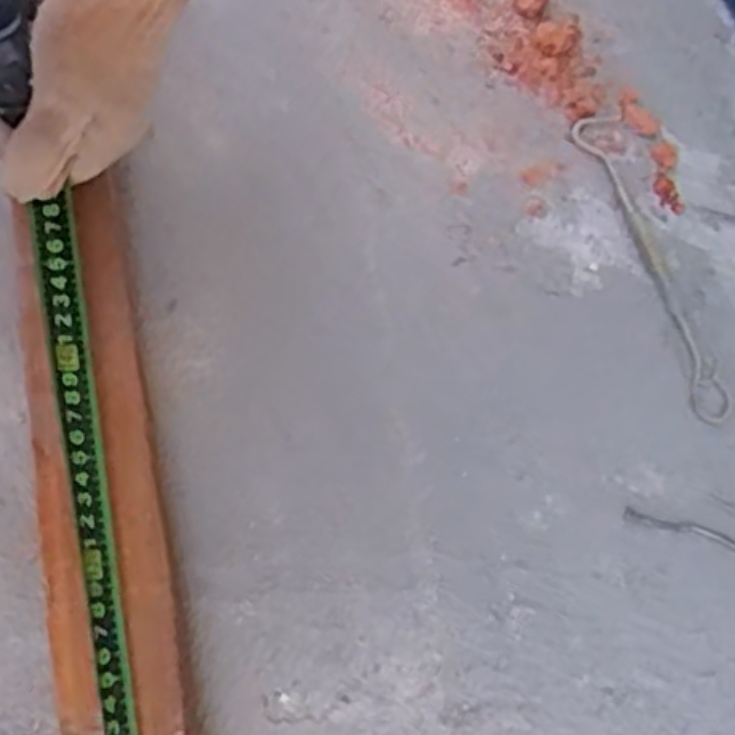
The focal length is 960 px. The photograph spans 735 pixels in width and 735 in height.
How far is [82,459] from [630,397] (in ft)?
0.963

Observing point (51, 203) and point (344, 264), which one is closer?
point (51, 203)

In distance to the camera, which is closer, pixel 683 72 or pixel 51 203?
pixel 51 203

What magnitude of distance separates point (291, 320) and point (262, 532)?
11.9cm

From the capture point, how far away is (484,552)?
1.656 feet

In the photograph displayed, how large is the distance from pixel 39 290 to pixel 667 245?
0.360m

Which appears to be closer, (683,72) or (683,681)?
(683,681)

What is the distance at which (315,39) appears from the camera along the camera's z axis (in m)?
0.612

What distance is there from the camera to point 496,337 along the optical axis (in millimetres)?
547

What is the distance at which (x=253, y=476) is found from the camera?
50.2 cm

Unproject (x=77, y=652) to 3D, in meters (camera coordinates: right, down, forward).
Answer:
(-0.129, 0.127, 0.428)

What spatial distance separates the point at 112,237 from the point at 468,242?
0.674 feet

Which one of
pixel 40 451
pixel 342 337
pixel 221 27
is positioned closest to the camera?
pixel 40 451

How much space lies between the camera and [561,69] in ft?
2.011

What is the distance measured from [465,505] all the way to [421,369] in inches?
3.08

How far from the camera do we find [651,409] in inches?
21.06

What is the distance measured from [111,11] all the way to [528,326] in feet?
0.912

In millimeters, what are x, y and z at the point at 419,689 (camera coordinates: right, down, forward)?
(25, 158, 480)

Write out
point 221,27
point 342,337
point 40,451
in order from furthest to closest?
point 221,27, point 342,337, point 40,451

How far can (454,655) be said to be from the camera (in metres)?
0.487

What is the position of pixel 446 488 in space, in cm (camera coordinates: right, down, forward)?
(4.2, 6.4, 51.6)

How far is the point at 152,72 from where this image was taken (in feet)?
1.477

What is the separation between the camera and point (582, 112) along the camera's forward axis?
603 millimetres
